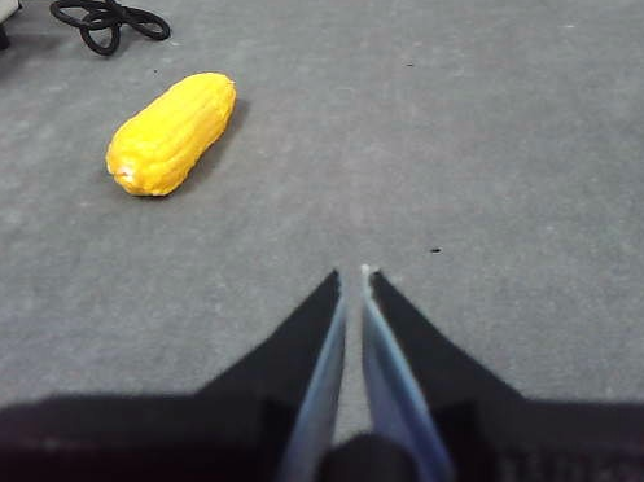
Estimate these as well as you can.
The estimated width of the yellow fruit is 4 cm.
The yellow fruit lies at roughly 34 cm from the camera.
